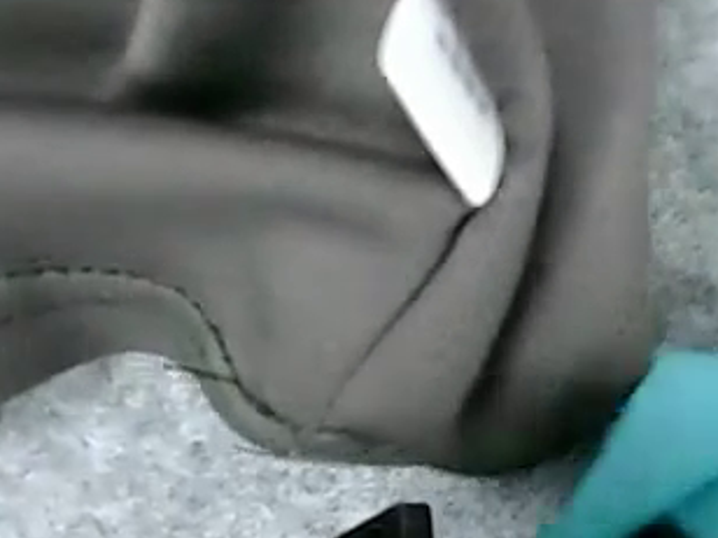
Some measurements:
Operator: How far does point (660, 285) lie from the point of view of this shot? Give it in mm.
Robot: Approximately 119 mm.
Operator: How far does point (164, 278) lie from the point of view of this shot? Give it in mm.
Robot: Approximately 105 mm.
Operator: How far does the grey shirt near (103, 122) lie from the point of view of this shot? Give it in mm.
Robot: Approximately 86 mm.
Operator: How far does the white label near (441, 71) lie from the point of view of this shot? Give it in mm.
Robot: Approximately 77 mm.
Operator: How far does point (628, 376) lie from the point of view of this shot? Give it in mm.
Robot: Approximately 107 mm.
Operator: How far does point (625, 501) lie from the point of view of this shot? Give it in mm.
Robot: Approximately 112 mm.
